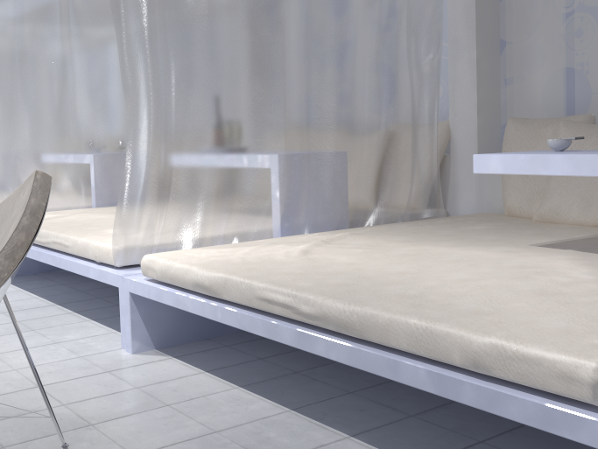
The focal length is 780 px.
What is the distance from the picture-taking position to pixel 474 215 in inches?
155

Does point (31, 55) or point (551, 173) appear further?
point (31, 55)

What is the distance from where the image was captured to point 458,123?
14.0ft

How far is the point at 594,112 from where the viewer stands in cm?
380

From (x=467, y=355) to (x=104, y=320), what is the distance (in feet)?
7.72

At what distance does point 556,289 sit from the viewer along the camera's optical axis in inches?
79.6

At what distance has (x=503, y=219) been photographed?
3719mm

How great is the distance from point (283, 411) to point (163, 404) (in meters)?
0.39

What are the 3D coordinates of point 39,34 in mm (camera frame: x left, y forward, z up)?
(1681, 5001, 1233)

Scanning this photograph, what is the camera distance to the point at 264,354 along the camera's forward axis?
2993mm

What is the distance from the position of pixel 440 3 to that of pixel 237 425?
2611 mm

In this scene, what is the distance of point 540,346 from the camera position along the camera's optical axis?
5.07 feet

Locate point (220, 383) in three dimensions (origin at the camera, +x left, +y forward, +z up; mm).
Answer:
(266, 2662, -538)

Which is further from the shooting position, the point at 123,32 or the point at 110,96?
the point at 110,96

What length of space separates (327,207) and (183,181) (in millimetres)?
769

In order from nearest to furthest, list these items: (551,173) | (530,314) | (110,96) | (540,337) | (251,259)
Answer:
(540,337) < (530,314) < (551,173) < (251,259) < (110,96)

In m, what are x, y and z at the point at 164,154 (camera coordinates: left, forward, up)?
(0.55, 3.15, 0.28)

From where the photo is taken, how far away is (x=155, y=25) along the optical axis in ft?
9.97

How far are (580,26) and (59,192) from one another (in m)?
3.37

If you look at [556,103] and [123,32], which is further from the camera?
[556,103]

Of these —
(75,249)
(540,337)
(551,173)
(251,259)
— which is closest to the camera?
(540,337)

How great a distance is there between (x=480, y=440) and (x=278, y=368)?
2.95 feet

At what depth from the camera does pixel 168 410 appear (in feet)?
7.95
